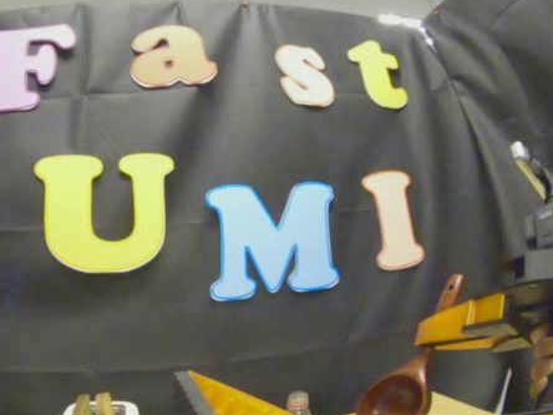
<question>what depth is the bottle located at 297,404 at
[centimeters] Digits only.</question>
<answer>54.2</answer>
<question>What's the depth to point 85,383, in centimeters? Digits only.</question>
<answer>78.6</answer>
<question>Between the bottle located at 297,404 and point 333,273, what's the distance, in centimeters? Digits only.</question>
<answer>56.0</answer>
